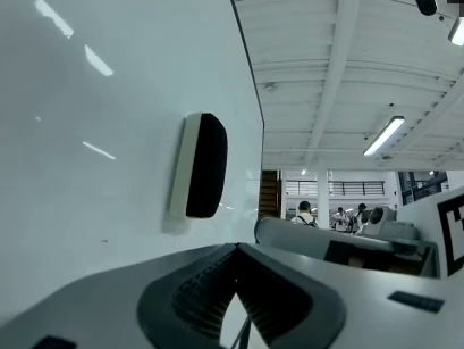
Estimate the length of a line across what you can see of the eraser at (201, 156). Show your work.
True size ≈ 11.3 cm
Opposite edges: (192, 218), (209, 113)
Size in pixels = sqrt((209 - 192)^2 + (218 - 113)^2) = 106 px
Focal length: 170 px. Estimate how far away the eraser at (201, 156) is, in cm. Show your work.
Depth = focal length * true size / size in pixels = 170 * 11.3 / 106 = 18.1 cm
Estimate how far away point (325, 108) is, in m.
2.09
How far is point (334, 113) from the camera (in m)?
2.19
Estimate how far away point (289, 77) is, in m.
1.75
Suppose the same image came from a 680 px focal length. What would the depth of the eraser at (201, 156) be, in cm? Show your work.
Depth = focal length * true size / size in pixels = 680 * 11.3 / 106 = 72.5 cm
